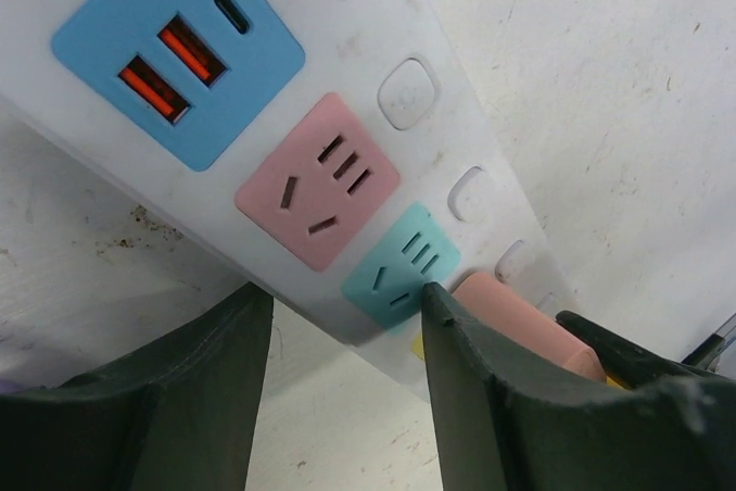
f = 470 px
**Question:** With pixel rows counted downward from the top edge, which has the smaller row number, the teal outlet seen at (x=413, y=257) or the white power strip? Format: JSON
**Answer:** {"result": "the white power strip"}

**Question:** Slicing the image top to bottom at a point between the white power strip and the teal outlet, would the teal outlet be in the left or right half? Format: JSON
**Answer:** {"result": "right"}

**Question:** If pixel rows were numbered from the bottom of the photo upward, which of the teal outlet or the white power strip would sit on a higher-numbered row? Format: JSON
**Answer:** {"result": "the white power strip"}

**Question:** Advising a photographer using on-camera flash on two matching objects: which risks being underexposed, the teal outlet or the white power strip? Format: JSON
**Answer:** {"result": "the teal outlet"}

**Question:** To centre the white power strip in the frame, would a right or left pan of the camera help? Format: JSON
**Answer:** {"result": "left"}

